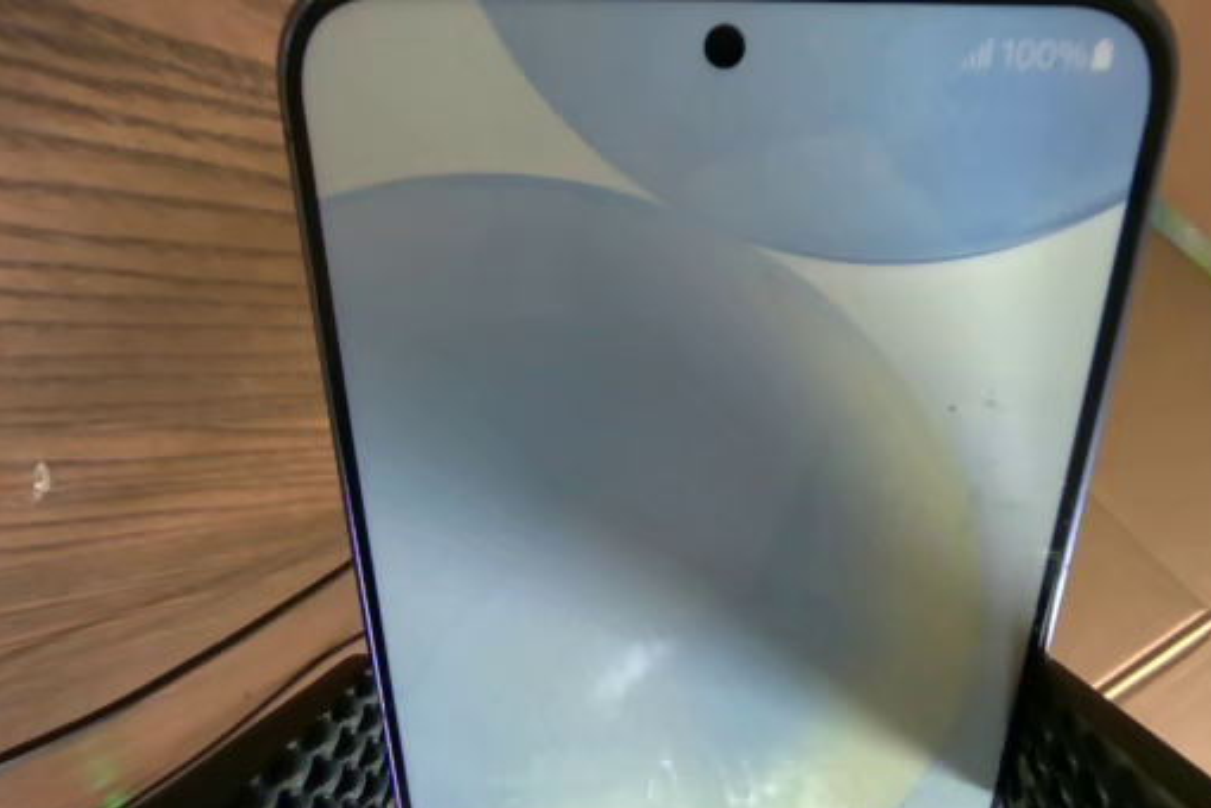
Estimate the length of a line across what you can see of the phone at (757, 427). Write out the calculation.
Actual span ≈ 7.1 cm
Opposite edges: (335, 427), (1095, 427)
Span in the image = 1095 - 335 = 760 px
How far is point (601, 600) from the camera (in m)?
0.080
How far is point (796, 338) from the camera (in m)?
0.069
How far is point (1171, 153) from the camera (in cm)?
59.1
